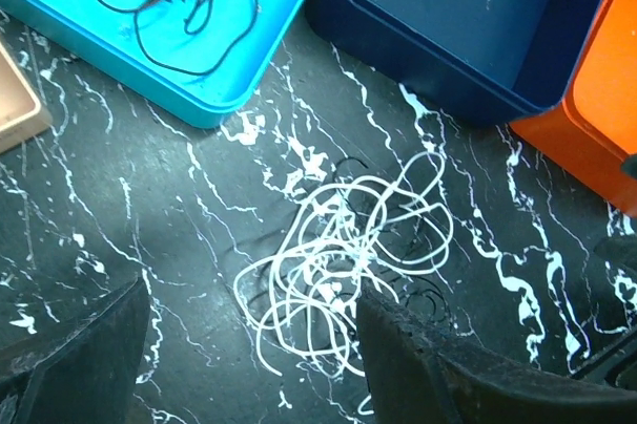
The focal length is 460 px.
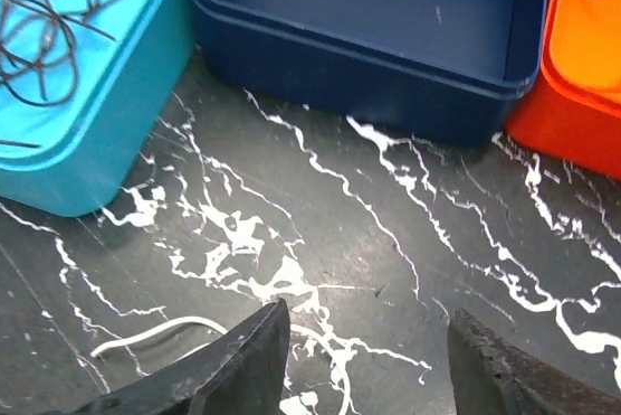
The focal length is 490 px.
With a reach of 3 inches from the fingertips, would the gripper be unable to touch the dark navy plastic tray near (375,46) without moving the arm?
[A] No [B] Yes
B
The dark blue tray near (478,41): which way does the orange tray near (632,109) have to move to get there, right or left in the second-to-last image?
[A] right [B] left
B
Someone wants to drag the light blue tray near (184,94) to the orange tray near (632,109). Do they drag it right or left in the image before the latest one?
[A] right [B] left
A
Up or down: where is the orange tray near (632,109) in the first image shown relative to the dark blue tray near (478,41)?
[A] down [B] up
A
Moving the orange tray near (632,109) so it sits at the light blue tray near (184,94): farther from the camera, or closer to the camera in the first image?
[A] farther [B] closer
B
